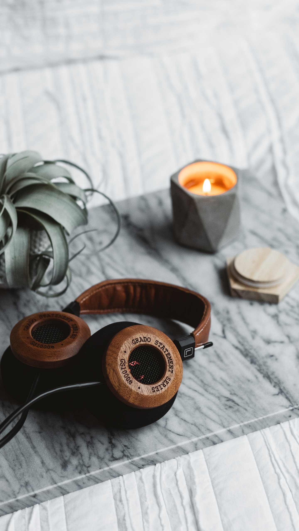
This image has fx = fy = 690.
* **spatial distance the padded headband cushion at 149,302 to the black mesh driver grille at 146,365 (centimeters):** 14.2
* **the padded headband cushion at 149,302 farther than the black mesh driver grille at 146,365 by (centimeters):** 13.5
* **the concrete geometric candle holder at 206,205 distance to camera (centimeters):** 72.4
* **Euclidean the concrete geometric candle holder at 206,205–the surface at 60,215 (centimeters):** 15.5
* **the surface at 190,254 or the surface at 42,351 in front:** surface at 42,351
* **the surface at 60,215 depth (from camera) (centimeters):** 67.7
* **depth at the surface at 257,222 (centimeters):** 80.4
